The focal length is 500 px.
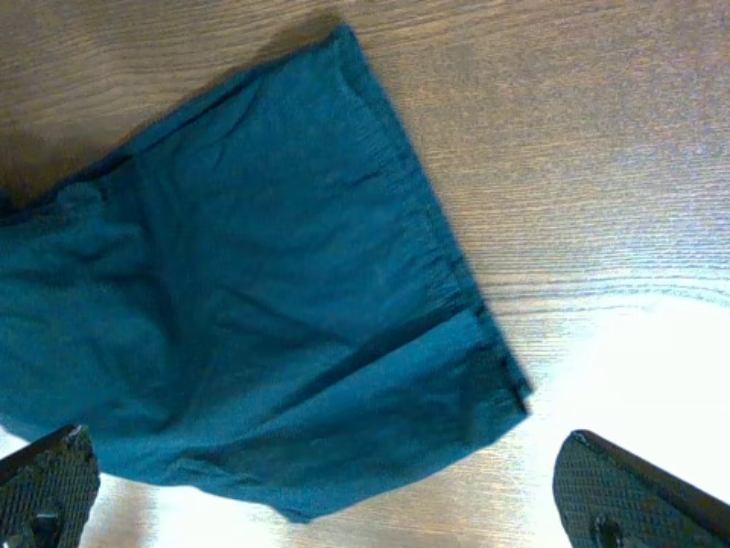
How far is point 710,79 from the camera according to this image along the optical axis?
27.5cm

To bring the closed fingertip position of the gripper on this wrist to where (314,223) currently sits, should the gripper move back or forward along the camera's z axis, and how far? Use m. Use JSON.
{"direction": "forward", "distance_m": 0.241}

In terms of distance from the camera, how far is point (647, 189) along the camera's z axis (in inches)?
11.58

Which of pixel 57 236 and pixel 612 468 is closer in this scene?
pixel 612 468

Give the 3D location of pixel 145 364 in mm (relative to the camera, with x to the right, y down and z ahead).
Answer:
(-172, 71, 373)

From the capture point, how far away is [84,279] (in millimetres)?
357

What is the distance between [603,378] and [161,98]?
353 millimetres

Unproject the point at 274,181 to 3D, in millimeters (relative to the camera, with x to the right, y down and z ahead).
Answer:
(-62, -63, 334)

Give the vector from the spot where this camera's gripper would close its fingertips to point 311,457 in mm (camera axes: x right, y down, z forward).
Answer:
(-34, 107, 284)

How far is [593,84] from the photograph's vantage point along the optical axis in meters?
0.286

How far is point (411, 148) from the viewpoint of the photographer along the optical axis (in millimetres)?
312

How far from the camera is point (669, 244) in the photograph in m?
0.299

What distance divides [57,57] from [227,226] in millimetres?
182

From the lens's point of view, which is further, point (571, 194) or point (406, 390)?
point (406, 390)

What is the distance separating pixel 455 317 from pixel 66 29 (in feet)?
1.135

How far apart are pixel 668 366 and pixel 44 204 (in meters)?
0.453

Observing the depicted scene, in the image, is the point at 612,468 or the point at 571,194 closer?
the point at 612,468

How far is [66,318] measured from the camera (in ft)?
1.165

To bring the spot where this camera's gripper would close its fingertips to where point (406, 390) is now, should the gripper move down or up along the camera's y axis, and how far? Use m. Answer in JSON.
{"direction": "down", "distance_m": 0.048}

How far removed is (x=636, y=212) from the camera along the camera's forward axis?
298 millimetres

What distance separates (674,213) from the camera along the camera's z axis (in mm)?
295

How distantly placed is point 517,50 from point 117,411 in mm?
376

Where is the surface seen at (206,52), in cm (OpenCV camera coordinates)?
(-10.8, -15.0, 32.4)

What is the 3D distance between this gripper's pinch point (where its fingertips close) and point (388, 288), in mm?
245

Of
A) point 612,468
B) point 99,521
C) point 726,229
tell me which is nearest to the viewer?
point 612,468

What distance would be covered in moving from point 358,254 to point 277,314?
0.250 ft

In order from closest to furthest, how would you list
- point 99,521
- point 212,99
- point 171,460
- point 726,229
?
point 726,229
point 212,99
point 171,460
point 99,521
